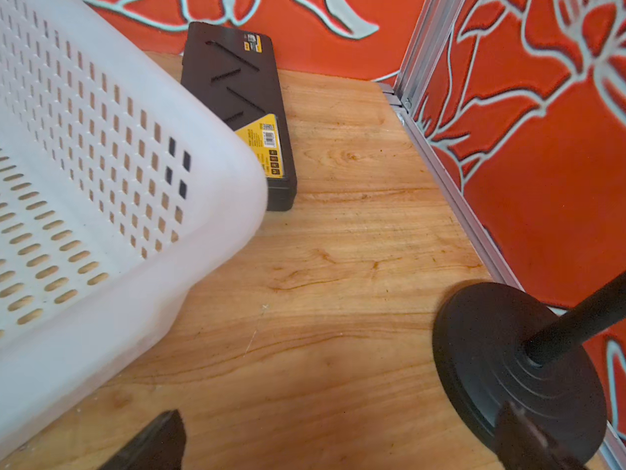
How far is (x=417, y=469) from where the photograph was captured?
171mm

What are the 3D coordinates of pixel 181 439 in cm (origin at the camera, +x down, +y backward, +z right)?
(5.5, -10.0, -3.7)

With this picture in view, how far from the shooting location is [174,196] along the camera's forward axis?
6.23 inches

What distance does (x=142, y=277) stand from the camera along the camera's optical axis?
5.00 inches

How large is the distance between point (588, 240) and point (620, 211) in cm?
3.1

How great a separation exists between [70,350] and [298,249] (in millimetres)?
155

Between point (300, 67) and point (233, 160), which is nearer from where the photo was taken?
point (233, 160)

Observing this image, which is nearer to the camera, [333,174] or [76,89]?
[76,89]

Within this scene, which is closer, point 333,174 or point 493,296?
point 493,296

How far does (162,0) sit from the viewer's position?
0.375 metres

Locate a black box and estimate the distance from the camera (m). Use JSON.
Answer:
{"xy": [237, 96], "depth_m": 0.308}

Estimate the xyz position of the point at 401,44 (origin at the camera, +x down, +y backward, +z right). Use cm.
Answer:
(-25.1, -46.4, 12.7)

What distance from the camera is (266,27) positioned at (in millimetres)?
414

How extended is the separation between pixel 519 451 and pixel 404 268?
175mm

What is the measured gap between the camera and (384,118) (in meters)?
0.399

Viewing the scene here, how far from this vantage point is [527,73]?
307mm

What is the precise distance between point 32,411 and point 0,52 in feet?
0.753

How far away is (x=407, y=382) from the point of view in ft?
0.656
